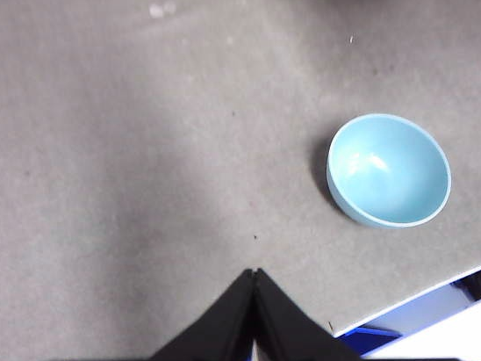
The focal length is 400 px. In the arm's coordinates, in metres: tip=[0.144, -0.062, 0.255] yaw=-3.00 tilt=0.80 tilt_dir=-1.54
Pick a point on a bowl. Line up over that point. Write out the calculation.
Bowl: at (389, 169)
Where the gripper would land: (224, 357)
Gap right in the image ≈ 0.172 m
Gap up in the image ≈ 0.187 m
Image right, in the arm's axes = (cos(yaw), sin(yaw)) = (cos(-3.00), sin(-3.00)) = (-0.990, -0.141)
Image up, in the arm's axes = (-sin(yaw), cos(yaw)) = (0.141, -0.990)
Move = gap right · image right + gap up · image up = 0.172 · (-0.990, -0.141) + 0.187 · (0.141, -0.990) = (-0.144, -0.209) m
New position = tip + move = (0.144, -0.062) + (-0.144, -0.209) = (0.000, -0.271) m
Length of the move = √((-0.144)² + (-0.209)²) = 0.254 m
Lined up before moving (within 0.02 m)? 0.254 ≥ 0.02, so no
